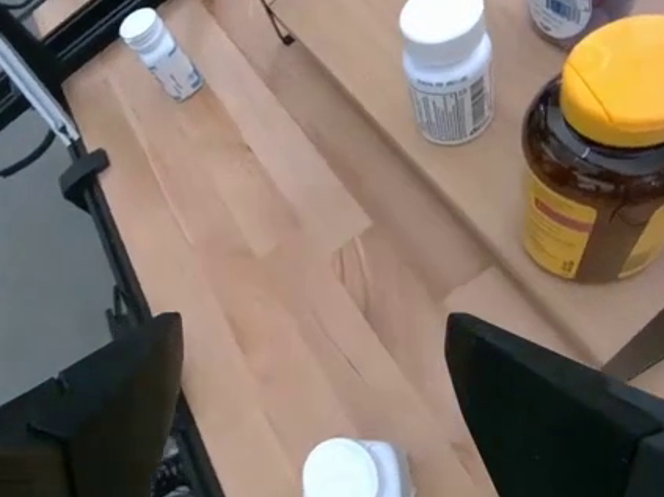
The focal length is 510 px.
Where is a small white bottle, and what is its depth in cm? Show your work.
Pixel: (441, 19)
Edge pixels: (405, 67), (490, 58)
Size in the image = √((490 - 405)² + (67 - 58)²) = 85 px
Actual size ≈ 4.7 cm
Distance from the camera = focal length × actual size / size in the image = 510 × 4.7 / 85 = 28.2 cm
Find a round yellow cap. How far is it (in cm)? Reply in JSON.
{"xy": [644, 69], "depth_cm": 17.5}
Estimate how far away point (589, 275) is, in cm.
26.4
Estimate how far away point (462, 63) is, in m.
0.292
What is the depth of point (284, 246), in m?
0.412
